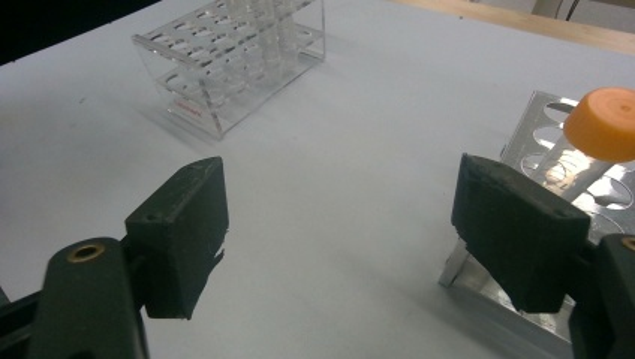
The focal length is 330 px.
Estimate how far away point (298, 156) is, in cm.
26.4
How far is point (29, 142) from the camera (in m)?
0.296
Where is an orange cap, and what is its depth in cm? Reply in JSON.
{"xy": [601, 121], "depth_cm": 8.9}
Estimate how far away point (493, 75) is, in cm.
31.9
